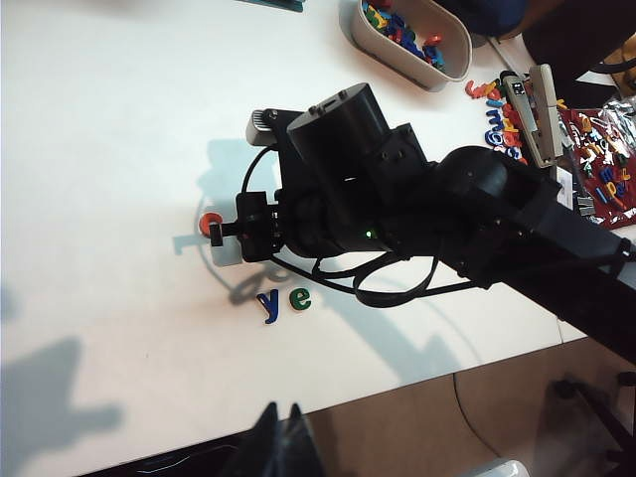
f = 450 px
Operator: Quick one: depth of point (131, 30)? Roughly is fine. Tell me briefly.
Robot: Looks like 47 centimetres.
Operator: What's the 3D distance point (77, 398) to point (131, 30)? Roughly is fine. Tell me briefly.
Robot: It comes to 36 centimetres.
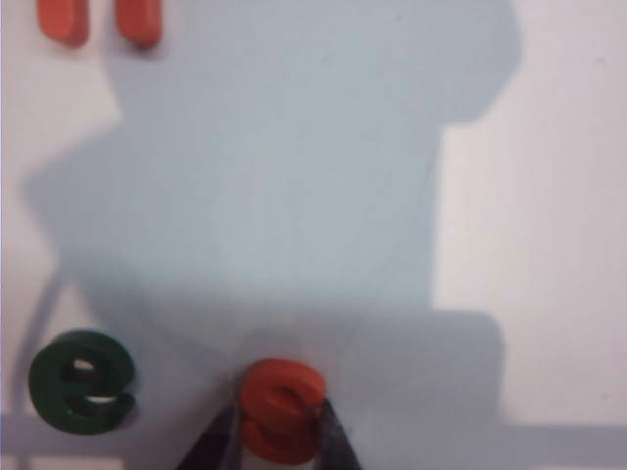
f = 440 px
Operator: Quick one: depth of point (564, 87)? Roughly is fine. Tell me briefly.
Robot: Looks like 9 centimetres.
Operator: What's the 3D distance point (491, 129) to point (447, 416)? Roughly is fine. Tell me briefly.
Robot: It comes to 7 centimetres.
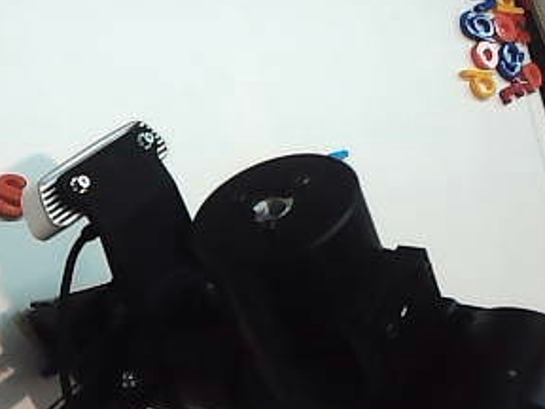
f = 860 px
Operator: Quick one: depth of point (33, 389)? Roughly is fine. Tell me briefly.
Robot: Looks like 44 centimetres.
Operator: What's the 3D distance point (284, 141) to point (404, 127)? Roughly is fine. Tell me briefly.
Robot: It comes to 11 centimetres.
